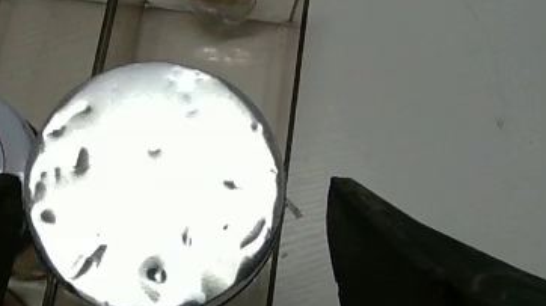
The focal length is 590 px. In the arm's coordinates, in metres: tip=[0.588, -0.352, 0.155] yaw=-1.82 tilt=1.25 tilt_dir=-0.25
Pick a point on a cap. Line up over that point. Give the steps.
Cap: pixel (154, 184)
Spot straight below the gripper: (170, 189)
Offset right in the picture ≈ -0.002 m
Offset up in the picture ≈ -0.005 m
Picture right, in the arm's axes = (cos(yaw), sin(yaw)) = (cos(-1.82), sin(-1.82)) = (-0.247, -0.969)
Picture up, in the arm's axes = (-sin(yaw), cos(yaw)) = (0.969, -0.247)
Move = offset right × picture right + offset up × picture up = -0.002 × (-0.247, -0.969) + (-0.005) × (0.969, -0.247) = (-0.004, 0.003) m
Goal = tip + move = (0.588, -0.352) + (-0.004, 0.003) = (0.584, -0.349) m
Length of the move = √((-0.004)² + 0.003²) = 0.005 m
Lined up before the move (within 0.02 m)? 0.005 < 0.02, so yes
